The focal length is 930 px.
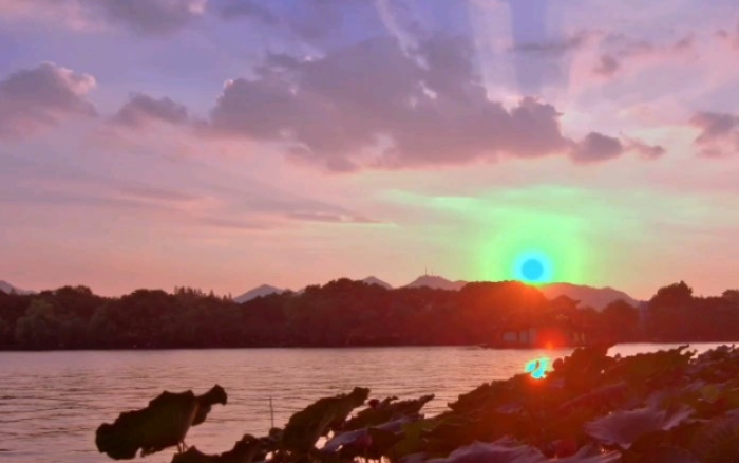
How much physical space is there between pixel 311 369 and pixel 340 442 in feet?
161

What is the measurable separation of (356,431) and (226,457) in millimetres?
1019

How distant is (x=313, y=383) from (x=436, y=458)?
3546 centimetres

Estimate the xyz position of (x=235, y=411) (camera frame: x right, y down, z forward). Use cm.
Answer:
(-342, 486, 2639)

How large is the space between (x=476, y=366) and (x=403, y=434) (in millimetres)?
52246

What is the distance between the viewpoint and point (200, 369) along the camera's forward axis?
56515mm

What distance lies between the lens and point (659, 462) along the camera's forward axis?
3596 mm

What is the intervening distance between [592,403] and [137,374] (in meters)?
46.5

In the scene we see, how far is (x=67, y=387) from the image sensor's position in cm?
4022

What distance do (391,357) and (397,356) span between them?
3468 millimetres

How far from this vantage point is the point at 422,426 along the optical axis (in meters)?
5.05

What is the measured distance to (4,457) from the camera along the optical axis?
18216 millimetres

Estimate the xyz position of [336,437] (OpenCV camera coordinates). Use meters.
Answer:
(-0.16, 1.21, 5.66)

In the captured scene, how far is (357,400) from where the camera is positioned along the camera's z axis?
5436 millimetres

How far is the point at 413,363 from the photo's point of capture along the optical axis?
63430 mm

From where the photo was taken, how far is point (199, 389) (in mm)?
35911

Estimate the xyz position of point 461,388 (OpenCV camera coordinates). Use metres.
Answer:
(3.39, 5.59, 33.25)

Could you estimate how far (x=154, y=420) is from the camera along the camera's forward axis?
450cm
